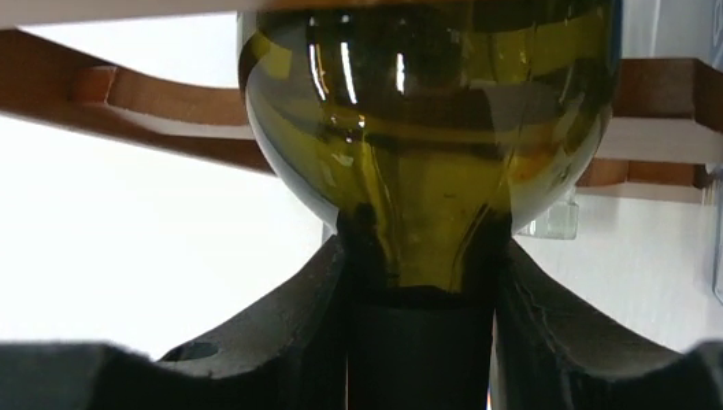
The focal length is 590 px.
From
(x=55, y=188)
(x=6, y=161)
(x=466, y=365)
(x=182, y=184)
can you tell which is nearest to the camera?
(x=466, y=365)

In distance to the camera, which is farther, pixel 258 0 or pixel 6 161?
pixel 6 161

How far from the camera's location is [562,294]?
96mm

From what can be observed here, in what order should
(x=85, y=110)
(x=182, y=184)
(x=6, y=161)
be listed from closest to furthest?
(x=85, y=110) → (x=182, y=184) → (x=6, y=161)

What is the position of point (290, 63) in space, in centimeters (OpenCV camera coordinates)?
(-1.1, -2.3, 9.6)

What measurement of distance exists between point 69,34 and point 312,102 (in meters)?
0.47

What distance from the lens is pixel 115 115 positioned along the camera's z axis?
0.761 ft

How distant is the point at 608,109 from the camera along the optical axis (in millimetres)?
101

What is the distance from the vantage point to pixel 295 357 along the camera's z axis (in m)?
0.08

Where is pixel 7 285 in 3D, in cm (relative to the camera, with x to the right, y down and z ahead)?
(-26.7, 6.0, 48.7)

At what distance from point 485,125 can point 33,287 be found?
46.7cm

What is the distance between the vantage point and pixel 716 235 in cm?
18.1

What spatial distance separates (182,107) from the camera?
0.22 metres

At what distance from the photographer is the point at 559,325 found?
0.08 m

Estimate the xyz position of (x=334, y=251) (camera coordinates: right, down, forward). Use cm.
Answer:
(-0.5, 0.9, 12.1)

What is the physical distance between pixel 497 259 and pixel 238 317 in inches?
1.78

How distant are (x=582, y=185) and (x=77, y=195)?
36.8cm

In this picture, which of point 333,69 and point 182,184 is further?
point 182,184

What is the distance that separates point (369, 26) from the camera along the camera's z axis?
8.7cm

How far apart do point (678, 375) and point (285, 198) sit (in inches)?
13.00

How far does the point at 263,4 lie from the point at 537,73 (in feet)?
0.14

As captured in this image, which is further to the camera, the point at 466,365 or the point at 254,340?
the point at 466,365

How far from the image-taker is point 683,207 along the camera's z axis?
9.89 inches
